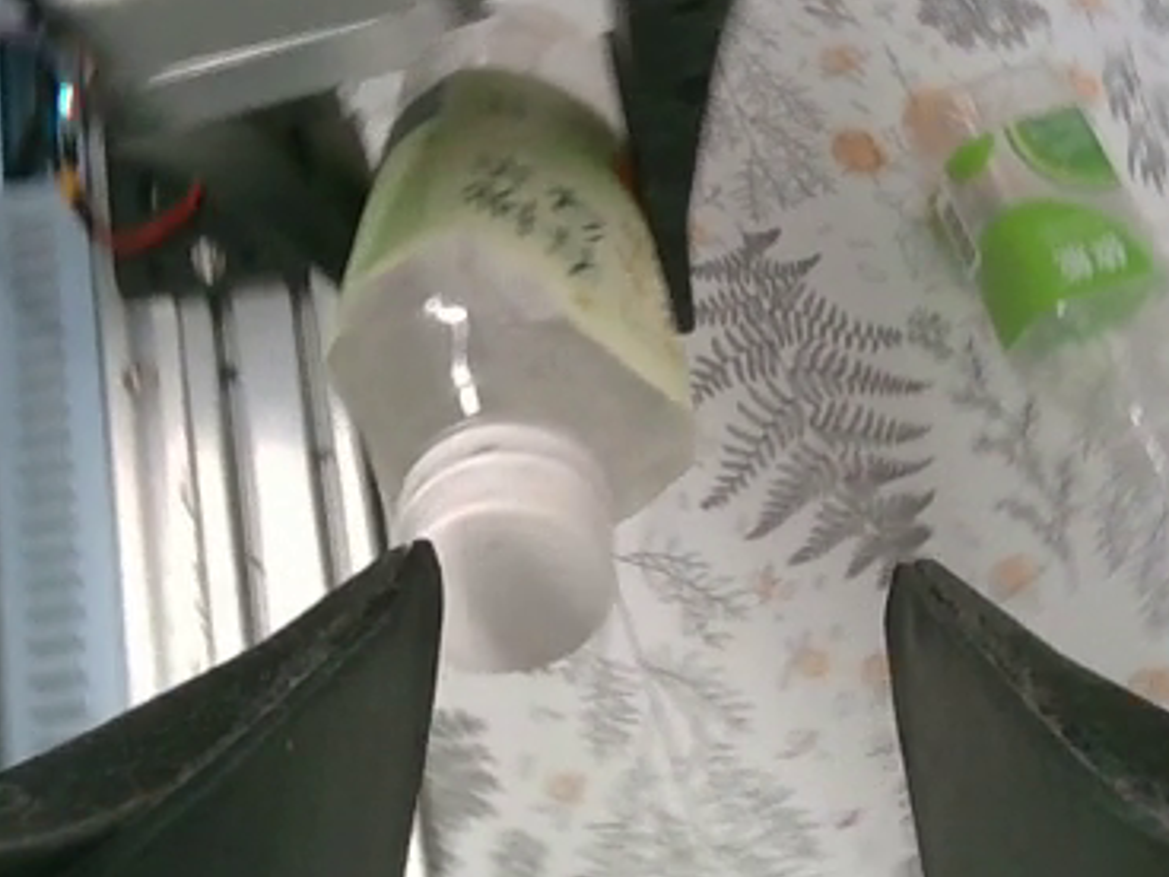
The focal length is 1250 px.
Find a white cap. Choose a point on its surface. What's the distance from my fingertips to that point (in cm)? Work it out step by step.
Where the fingertips would meet: pixel (661, 582), depth ≈ 14.9 cm
White cap: pixel (513, 503), depth ≈ 16.4 cm
Forward = object depth − fingertip depth = 16.4 − 14.9 = 1.5 cm
Right of the fingertips ≈ -2.0 cm
Down from the fingertips ≈ -0.8 cm
Total distance = √(forward² + right² + down²) = √(1.5² + (-2.0)² + (-0.8)²) = 2.6 cm
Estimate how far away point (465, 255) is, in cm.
19.7
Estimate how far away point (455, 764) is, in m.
0.422
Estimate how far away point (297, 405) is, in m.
0.463
